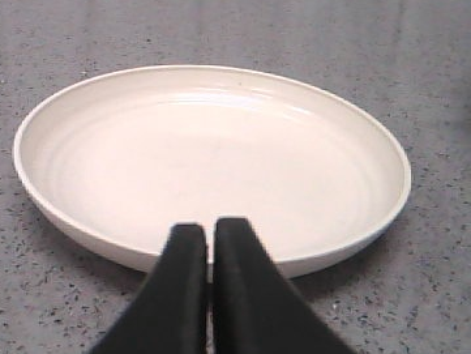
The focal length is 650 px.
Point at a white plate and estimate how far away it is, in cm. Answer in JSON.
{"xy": [206, 162], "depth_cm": 35.0}
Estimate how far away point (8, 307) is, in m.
0.255
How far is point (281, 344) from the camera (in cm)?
7.7
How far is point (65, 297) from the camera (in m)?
0.262
